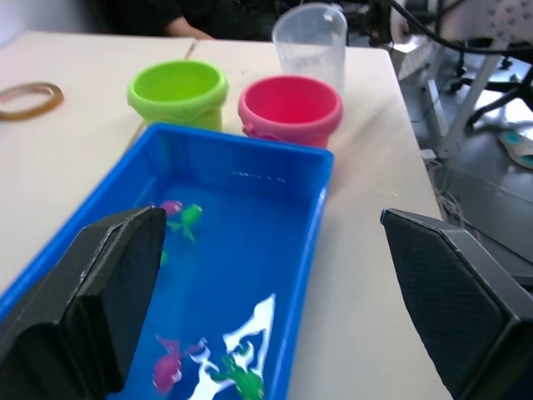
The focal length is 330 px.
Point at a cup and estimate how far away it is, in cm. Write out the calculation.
Pixel: (189, 102)
Edges: (128, 88), (225, 97)
Apparent span = sqrt((225 - 128)^2 + (97 - 88)^2) = 97 px
Physical span ≈ 10.7 cm
Distance = focal length * physical span / apparent span = 330 * 10.7 / 97 = 36.4 cm
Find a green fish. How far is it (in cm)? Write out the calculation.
Pixel: (191, 214)
Edges: (182, 228), (194, 204)
Apparent span = sqrt((194 - 182)^2 + (228 - 204)^2) = 27 px
Physical span ≈ 2.9 cm
Distance = focal length * physical span / apparent span = 330 * 2.9 / 27 = 35.4 cm
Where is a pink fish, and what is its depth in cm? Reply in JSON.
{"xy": [167, 368], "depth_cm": 23.1}
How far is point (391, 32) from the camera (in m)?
0.385
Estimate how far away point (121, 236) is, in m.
0.071
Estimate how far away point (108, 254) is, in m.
0.065
